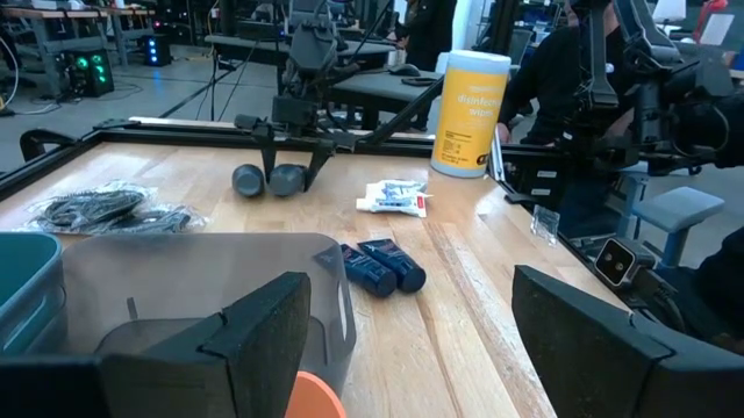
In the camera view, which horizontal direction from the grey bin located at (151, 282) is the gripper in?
right
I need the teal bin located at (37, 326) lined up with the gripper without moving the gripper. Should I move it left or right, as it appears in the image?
right
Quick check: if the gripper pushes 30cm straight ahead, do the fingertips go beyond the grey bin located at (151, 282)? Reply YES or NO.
YES
